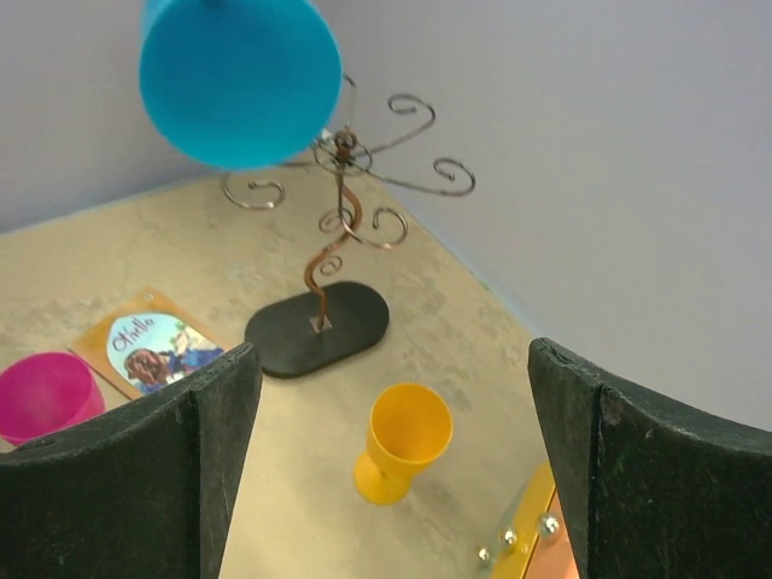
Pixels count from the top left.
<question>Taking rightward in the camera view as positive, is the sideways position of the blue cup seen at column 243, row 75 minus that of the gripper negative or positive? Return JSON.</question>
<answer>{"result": "negative"}</answer>
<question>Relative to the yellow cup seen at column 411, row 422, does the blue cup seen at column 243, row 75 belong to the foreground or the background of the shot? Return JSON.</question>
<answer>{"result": "the foreground"}</answer>
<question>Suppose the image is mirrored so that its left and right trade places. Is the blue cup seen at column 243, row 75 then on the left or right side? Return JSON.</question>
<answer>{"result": "right"}</answer>
